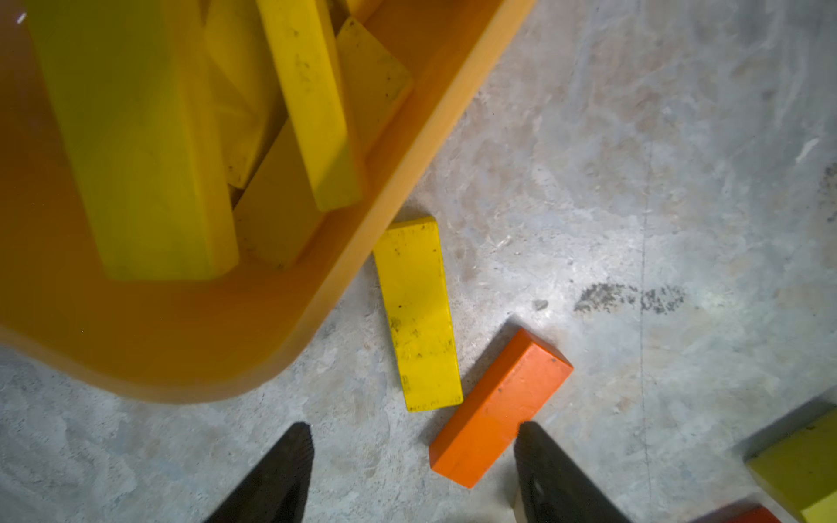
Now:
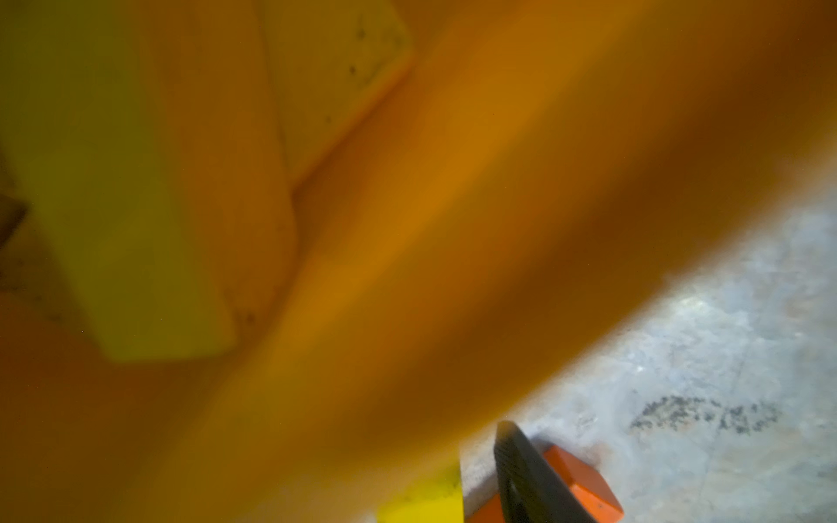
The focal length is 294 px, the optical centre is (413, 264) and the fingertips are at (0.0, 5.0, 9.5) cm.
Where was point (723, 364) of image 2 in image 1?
[630, 256]
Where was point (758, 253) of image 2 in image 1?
[631, 174]
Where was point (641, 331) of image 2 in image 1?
[566, 234]
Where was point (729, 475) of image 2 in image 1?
[660, 351]
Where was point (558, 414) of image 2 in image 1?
[520, 301]
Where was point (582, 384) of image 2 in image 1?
[532, 277]
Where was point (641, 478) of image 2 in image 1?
[592, 356]
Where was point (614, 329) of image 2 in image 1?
[547, 233]
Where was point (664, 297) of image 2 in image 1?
[577, 209]
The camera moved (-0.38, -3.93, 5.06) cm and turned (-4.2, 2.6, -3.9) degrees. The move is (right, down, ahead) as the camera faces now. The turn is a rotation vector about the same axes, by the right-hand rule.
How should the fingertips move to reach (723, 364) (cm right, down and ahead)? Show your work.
Match in image 1: (630, 256)
Lens distortion: small
Corrected for the turn = (630, 256) rotated by (4.2, -2.6, 3.9) degrees = (611, 249)
Shift in y = 249 - 364 = -115 px
Pixels from centre = 249 - 264 = -15 px
Depth = (focal length · move down - pixels from centre · move ahead) / shift = (294 · (-3.93) - (-15) · 5.06) / (-115) = (-1155.42 - (-75.9)) / (-115) = -1079.52 / (-115) = 9.4 cm
Right of the camera ≈ 10.0 cm
Down from the camera ≈ 3.0 cm
Offset = (right, down, depth) - fingertips = (10.0, 3.0, 9.4) - (0.0, 5.0, 9.5) = (10.0, -2.0, -0.1) cm
Between the fingers? no
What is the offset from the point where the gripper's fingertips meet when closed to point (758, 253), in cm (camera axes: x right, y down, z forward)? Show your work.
Match in image 1: (631, 174)
Lens distortion: small
Corrected for the turn = (631, 174) rotated by (4.2, -2.6, 3.9) degrees = (622, 168)
Shift in x = 622 - 758 = -136 px
Pixels from centre = 622 - 413 = 209 px
Depth = (focal length · move right - pixels from centre · move ahead) / shift = (294 · (-0.38) - 209 · 5.06) / (-136) = (-111.72 - 1057.54) / (-136) = -1169.26 / (-136) = 8.6 cm
Right of the camera = (x - centre x) · depth / focal length = (758 - 413) · 8.6 / 294 = 10.1 cm
Down from the camera = (y - centre y) · depth / focal length = (253 - 264) · 8.6 / 294 = -0.3 cm
Offset = (right, down, depth) - fingertips = (10.1, -0.3, 8.6) - (0.0, 5.0, 9.5) = (10.1, -5.3, -0.9) cm
Between the fingers? no
